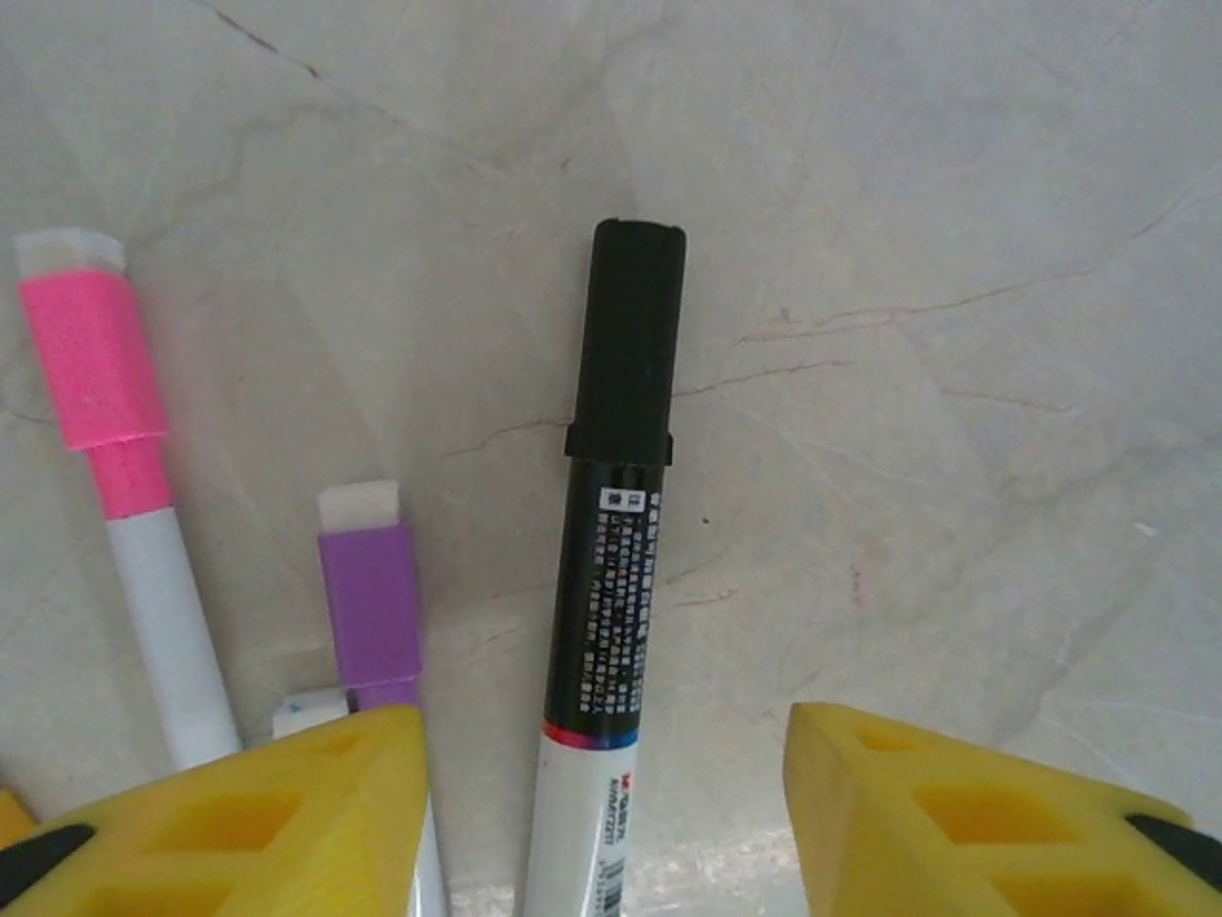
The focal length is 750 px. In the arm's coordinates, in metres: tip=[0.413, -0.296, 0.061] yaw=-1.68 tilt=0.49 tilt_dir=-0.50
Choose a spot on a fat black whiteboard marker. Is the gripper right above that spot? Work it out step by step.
Fat black whiteboard marker: at (608, 574)
Going straight down, the gripper lands at: (576, 690)
Error right in the picture ≈ 0.005 m
Error up in the picture ≈ 0.018 m
Picture right, in the arm's axes = (cos(yaw), sin(yaw)) = (cos(-1.68), sin(-1.68)) = (-0.109, -0.994)
Picture up, in the arm's axes = (-sin(yaw), cos(yaw)) = (0.994, -0.109)
Move = error right × picture right + error up × picture up = 0.005 × (-0.109, -0.994) + 0.018 × (0.994, -0.109) = (0.017, -0.007) m
Target = tip + move = (0.413, -0.296) + (0.017, -0.007) = (0.430, -0.303) m
Distance to move = √(0.017² + (-0.007)²) = 0.018 m
Lined up (within 0.02 m)? 0.018 < 0.02, so yes
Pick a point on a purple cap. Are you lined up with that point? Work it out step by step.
Purple cap: at (369, 608)
Going straight down, the gripper lands at: (576, 690)
Error right in the picture ≈ -0.031 m
Error up in the picture ≈ 0.013 m
Picture right, in the arm's axes = (cos(yaw), sin(yaw)) = (cos(-1.68), sin(-1.68)) = (-0.109, -0.994)
Picture up, in the arm's axes = (-sin(yaw), cos(yaw)) = (0.994, -0.109)
Move = error right × picture right + error up × picture up = -0.031 × (-0.109, -0.994) + 0.013 × (0.994, -0.109) = (0.016, 0.029) m
Target = tip + move = (0.413, -0.296) + (0.016, 0.029) = (0.429, -0.267) m
Distance to move = √(0.016² + 0.029²) = 0.033 m
Lined up (within 0.02 m)? 0.033 ≥ 0.02, so no
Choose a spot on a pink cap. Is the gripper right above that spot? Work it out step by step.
Pink cap: at (92, 363)
Going straight down, the gripper lands at: (576, 690)
Error right in the picture ≈ -0.068 m
Error up in the picture ≈ 0.050 m
Picture right, in the arm's axes = (cos(yaw), sin(yaw)) = (cos(-1.68), sin(-1.68)) = (-0.109, -0.994)
Picture up, in the arm's axes = (-sin(yaw), cos(yaw)) = (0.994, -0.109)
Move = error right × picture right + error up × picture up = -0.068 × (-0.109, -0.994) + 0.050 × (0.994, -0.109) = (0.057, 0.062) m
Target = tip + move = (0.413, -0.296) + (0.057, 0.062) = (0.470, -0.234) m
Distance to move = √(0.057² + 0.062²) = 0.084 m
Lined up (within 0.02 m)? 0.084 ≥ 0.02, so no
